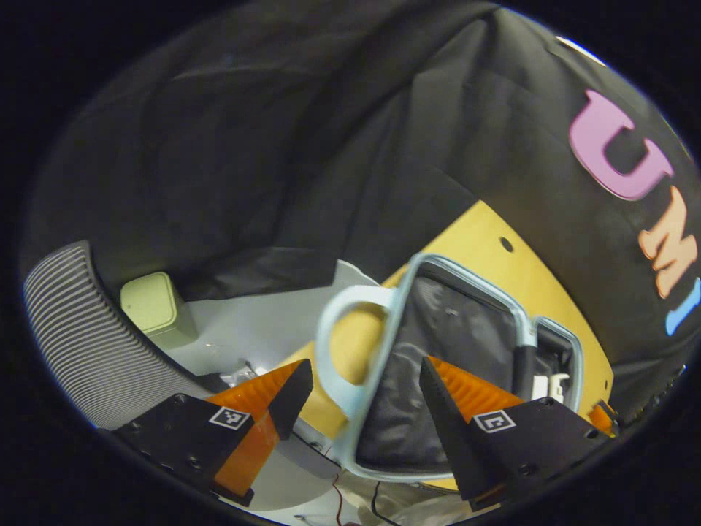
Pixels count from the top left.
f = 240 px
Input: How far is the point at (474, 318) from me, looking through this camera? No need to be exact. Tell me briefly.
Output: Close to 27 cm.
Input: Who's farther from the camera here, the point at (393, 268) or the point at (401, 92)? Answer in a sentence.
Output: The point at (393, 268) is deeper.
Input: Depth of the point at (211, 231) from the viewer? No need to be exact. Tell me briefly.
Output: 54 cm or so.
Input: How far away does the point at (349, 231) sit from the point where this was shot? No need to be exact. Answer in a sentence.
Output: That's 96 cm.
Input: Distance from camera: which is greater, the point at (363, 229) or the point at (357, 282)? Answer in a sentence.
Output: The point at (357, 282) is farther.
